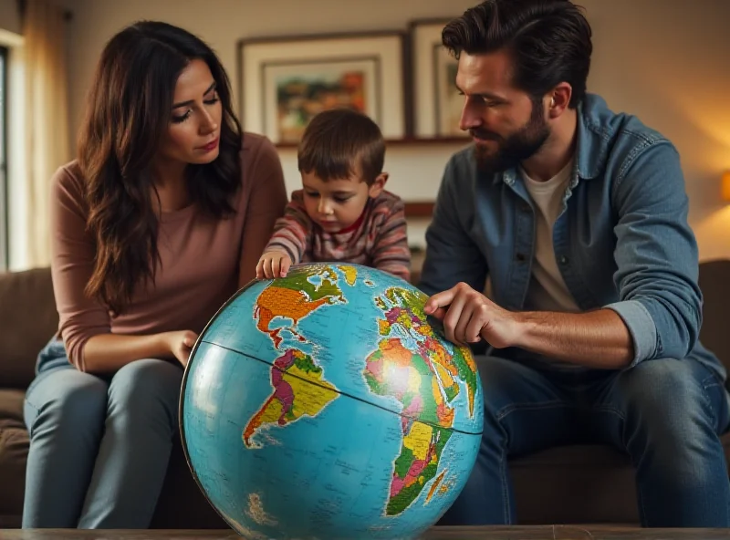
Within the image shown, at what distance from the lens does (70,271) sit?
207 cm

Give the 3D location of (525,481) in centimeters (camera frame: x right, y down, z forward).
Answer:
(35, 47, 195)

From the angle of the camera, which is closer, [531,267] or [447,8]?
[531,267]

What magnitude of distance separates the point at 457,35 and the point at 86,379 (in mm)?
1109

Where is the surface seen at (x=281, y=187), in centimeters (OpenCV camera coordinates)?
(-21, -20, 217)

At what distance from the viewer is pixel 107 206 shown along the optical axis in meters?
2.00

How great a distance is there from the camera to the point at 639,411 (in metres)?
1.66

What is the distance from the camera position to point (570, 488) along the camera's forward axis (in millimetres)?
1937

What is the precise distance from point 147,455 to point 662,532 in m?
0.98

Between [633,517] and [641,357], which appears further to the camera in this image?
[633,517]

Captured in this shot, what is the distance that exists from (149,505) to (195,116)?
84 centimetres

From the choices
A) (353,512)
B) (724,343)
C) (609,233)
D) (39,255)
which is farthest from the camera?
(39,255)

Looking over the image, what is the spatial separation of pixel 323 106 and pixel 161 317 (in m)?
4.25

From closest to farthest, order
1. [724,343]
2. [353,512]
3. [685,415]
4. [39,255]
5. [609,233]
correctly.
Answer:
[353,512], [685,415], [609,233], [724,343], [39,255]

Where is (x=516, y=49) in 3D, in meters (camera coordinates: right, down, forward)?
(0.33, -0.48, 1.92)

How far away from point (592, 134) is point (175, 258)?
995 mm

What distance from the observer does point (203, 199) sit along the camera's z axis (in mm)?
2104

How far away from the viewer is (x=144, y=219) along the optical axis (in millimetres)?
2016

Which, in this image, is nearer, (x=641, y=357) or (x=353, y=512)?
(x=353, y=512)

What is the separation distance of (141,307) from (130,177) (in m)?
0.31

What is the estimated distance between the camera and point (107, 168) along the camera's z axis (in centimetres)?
202

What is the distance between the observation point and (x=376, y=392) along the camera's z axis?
45.4 inches

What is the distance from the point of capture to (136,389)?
1.77 meters
